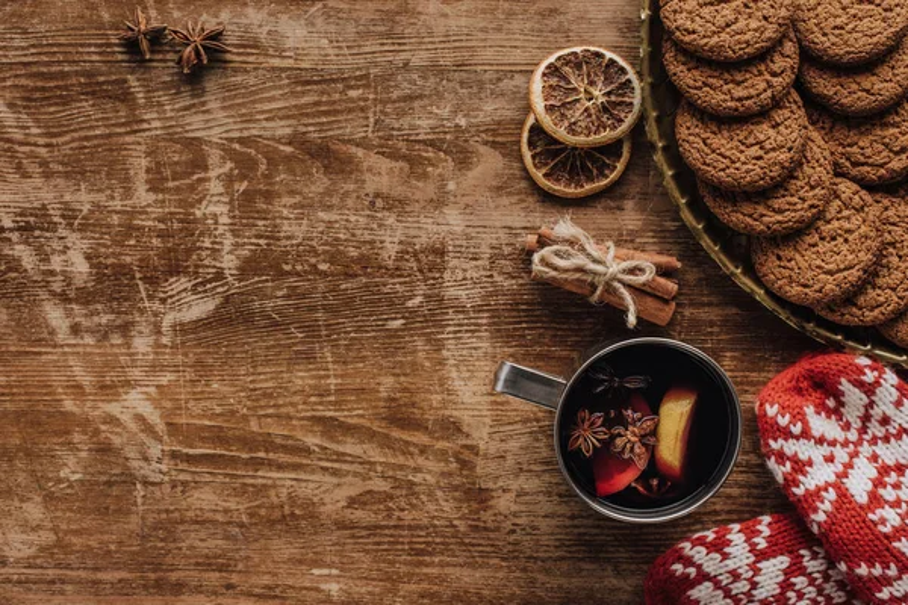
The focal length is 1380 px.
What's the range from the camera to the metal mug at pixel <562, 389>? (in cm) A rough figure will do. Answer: Approximately 66 centimetres.
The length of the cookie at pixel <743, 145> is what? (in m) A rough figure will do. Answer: I make the cookie at pixel <743, 145> about 0.06 metres.
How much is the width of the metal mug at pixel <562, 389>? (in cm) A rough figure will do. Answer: Just about 12 centimetres.
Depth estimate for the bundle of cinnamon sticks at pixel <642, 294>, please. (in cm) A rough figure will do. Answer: Depth: 70 centimetres.
